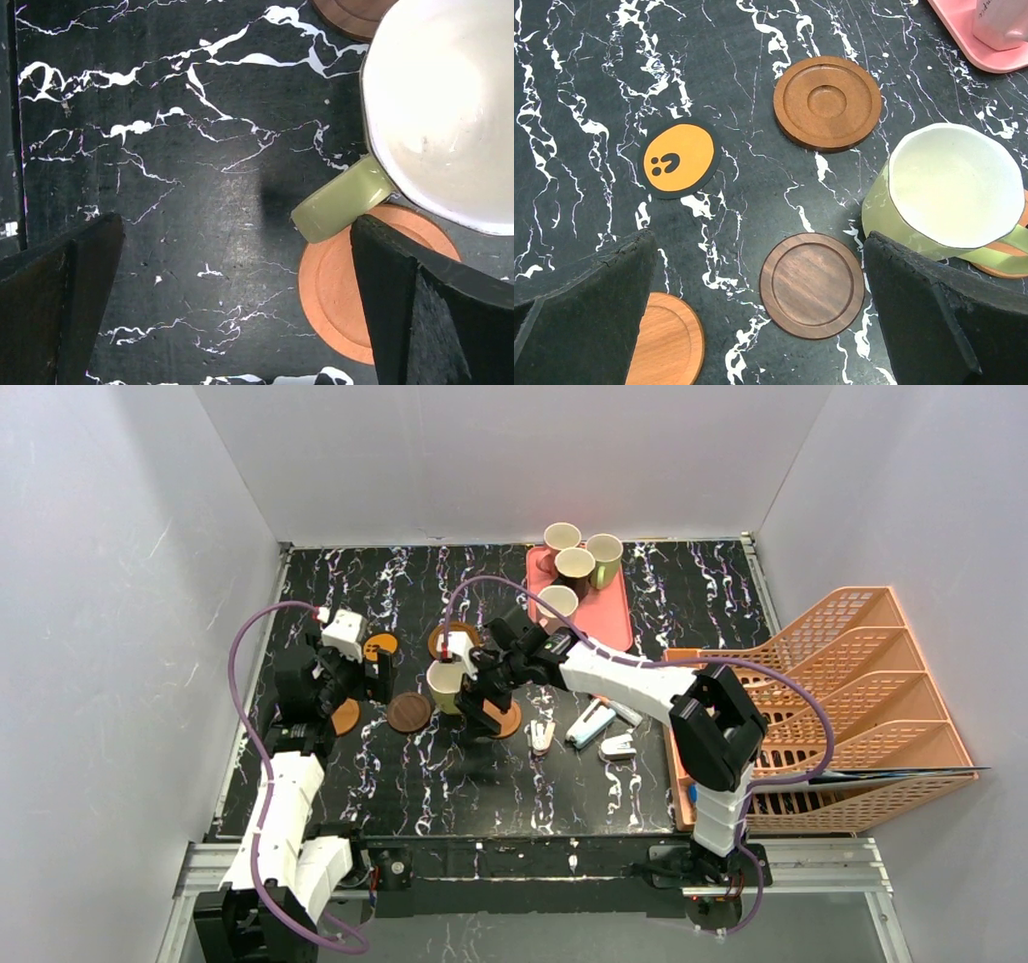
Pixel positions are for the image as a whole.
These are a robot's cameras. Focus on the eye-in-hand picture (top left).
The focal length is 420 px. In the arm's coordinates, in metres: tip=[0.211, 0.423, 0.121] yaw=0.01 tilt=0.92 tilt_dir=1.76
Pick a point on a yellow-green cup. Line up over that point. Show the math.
Yellow-green cup: at (513, 81)
Going straight down, the gripper lands at: (279, 207)
Error right in the picture ≈ 0.087 m
Error up in the picture ≈ 0.044 m
Picture right, in the arm's axes = (cos(yaw), sin(yaw)) = (cos(0.01), sin(0.01)) = (1.000, 0.010)
Picture up, in the arm's axes = (-sin(yaw), cos(yaw)) = (-0.010, 1.000)
Move = error right · picture right + error up · picture up = 0.087 · (1.000, 0.010) + 0.044 · (-0.010, 1.000) = (0.087, 0.045) m
Target = tip + move = (0.211, 0.423) + (0.087, 0.045) = (0.298, 0.468) m
Length of the move = √(0.087² + 0.045²) = 0.098 m
Lined up to begin with (within 0.02 m)? 0.098 ≥ 0.02, so no
